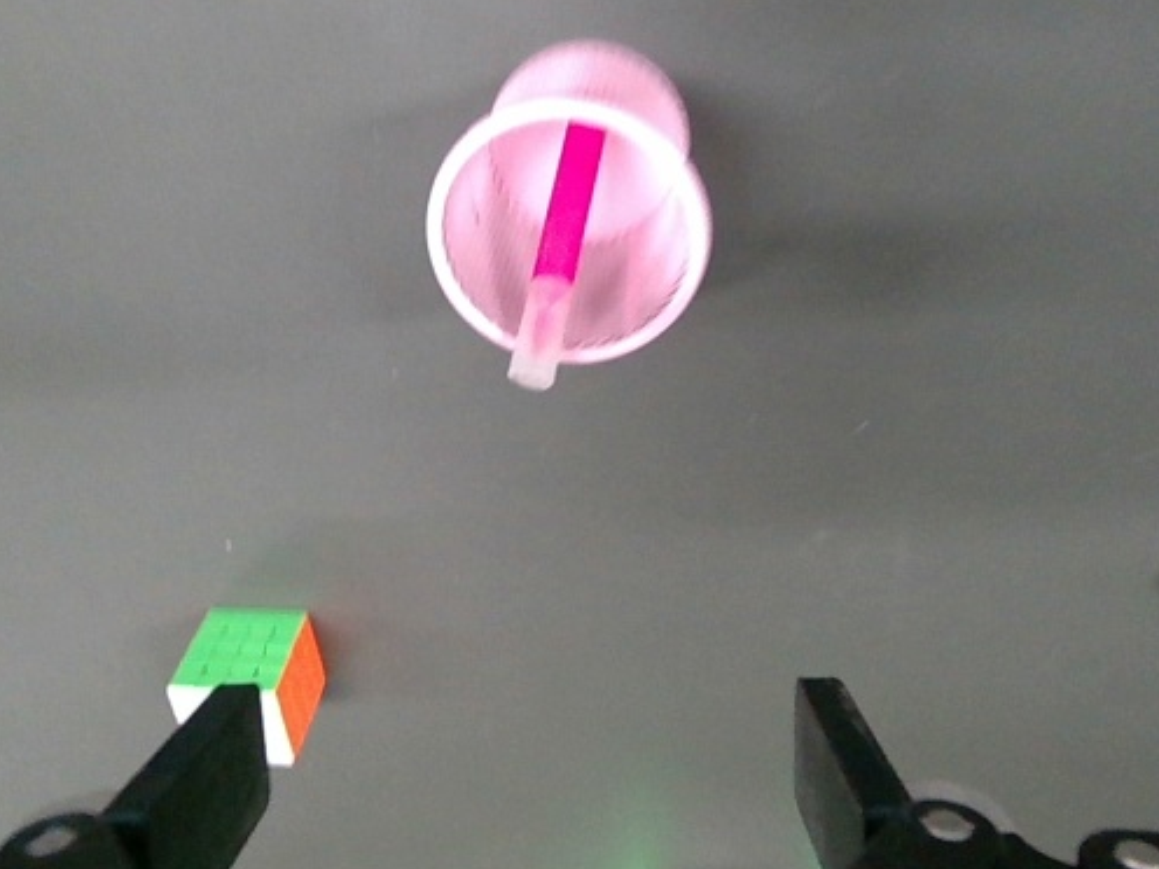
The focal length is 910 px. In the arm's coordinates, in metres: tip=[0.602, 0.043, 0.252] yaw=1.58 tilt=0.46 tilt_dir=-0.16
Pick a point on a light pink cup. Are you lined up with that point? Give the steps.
Light pink cup: pixel (643, 258)
Where the gripper would land: (610, 258)
Gap right in the picture: about 0.013 m
Gap up in the picture: about 0.004 m
Picture right, in the arm's axes = (cos(yaw), sin(yaw)) = (cos(1.58), sin(1.58)) = (-0.009, 1.000)
Picture up, in the arm's axes = (-sin(yaw), cos(yaw)) = (-1.000, -0.009)
Move = gap right * picture right + gap up * picture up = 0.013 * (-0.009, 1.000) + 0.004 * (-1.000, -0.009) = (-0.004, 0.013) m
Goal = tip + move = (0.602, 0.043) + (-0.004, 0.013) = (0.598, 0.056) m
Distance to move = sqrt((-0.004)^2 + 0.013^2) = 0.014 m
Lined up (within 0.02 m)? 0.014 < 0.02, so yes
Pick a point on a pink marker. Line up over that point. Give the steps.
Pink marker: pixel (561, 246)
Where the gripper would land: (610, 258)
Gap right in the picture: about -0.014 m
Gap up in the picture: about 0.025 m
Picture right, in the arm's axes = (cos(yaw), sin(yaw)) = (cos(1.58), sin(1.58)) = (-0.009, 1.000)
Picture up, in the arm's axes = (-sin(yaw), cos(yaw)) = (-1.000, -0.009)
Move = gap right * picture right + gap up * picture up = -0.014 * (-0.009, 1.000) + 0.025 * (-1.000, -0.009) = (-0.025, -0.014) m
Goal = tip + move = (0.602, 0.043) + (-0.025, -0.014) = (0.577, 0.029) m
Distance to move = sqrt((-0.025)^2 + (-0.014)^2) = 0.029 m
Lined up to begin with (within 0.02 m)? 0.029 >= 0.02, so no
